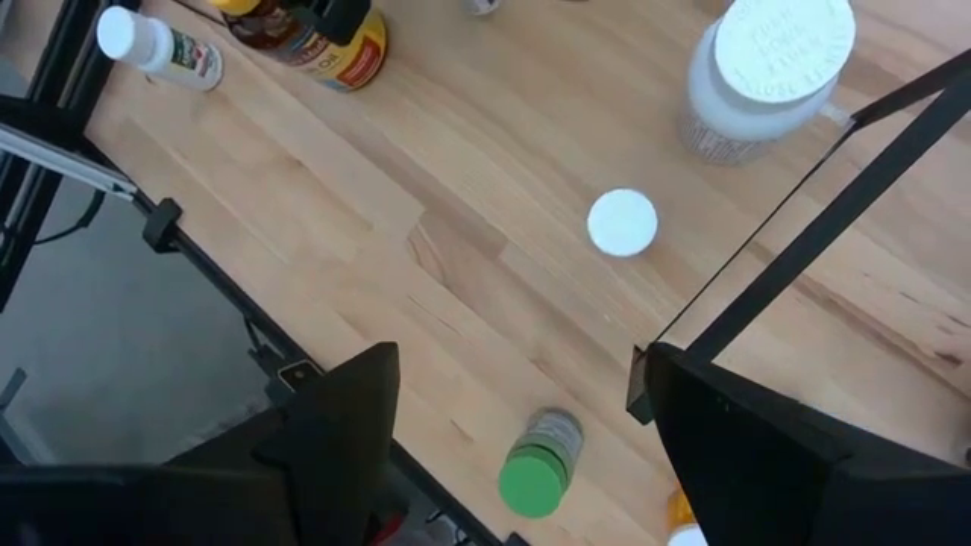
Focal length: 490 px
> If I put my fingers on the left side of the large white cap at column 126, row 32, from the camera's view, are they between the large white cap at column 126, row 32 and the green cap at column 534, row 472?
no
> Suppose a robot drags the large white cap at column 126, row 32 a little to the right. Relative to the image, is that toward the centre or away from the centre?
toward the centre
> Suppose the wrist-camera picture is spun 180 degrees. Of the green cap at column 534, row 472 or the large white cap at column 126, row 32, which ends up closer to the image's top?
the green cap
